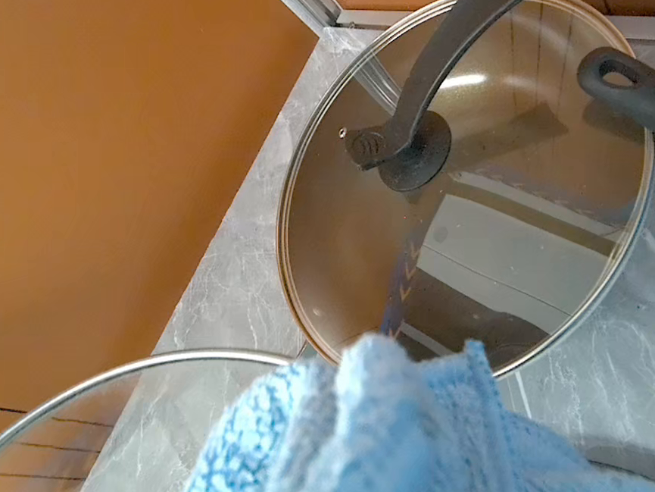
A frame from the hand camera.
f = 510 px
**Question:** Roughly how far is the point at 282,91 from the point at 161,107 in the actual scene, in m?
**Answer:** Roughly 0.183 m.

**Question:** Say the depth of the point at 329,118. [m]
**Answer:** Roughly 0.489 m.

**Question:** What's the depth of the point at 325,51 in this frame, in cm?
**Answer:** Roughly 67.9 cm.

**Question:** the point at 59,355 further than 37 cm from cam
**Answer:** Yes.

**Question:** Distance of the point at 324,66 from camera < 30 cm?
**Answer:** No.

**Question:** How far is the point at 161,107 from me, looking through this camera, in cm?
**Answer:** Roughly 64.6 cm.

